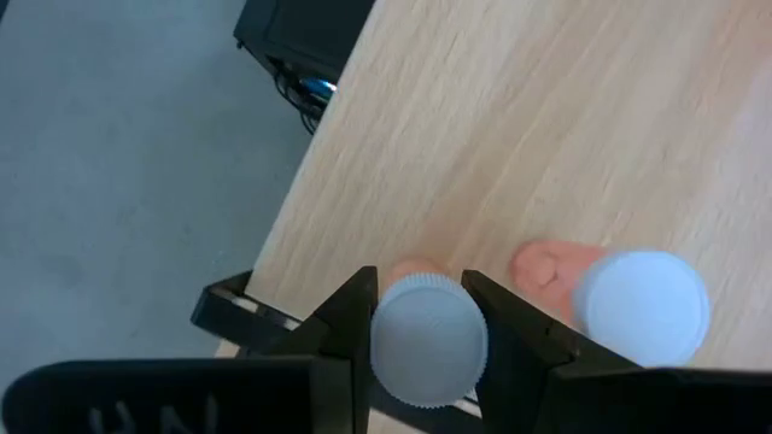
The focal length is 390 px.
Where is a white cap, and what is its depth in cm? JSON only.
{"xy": [428, 338], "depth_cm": 8.3}
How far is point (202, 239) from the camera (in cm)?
101.8
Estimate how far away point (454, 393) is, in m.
0.082
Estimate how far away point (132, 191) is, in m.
1.031
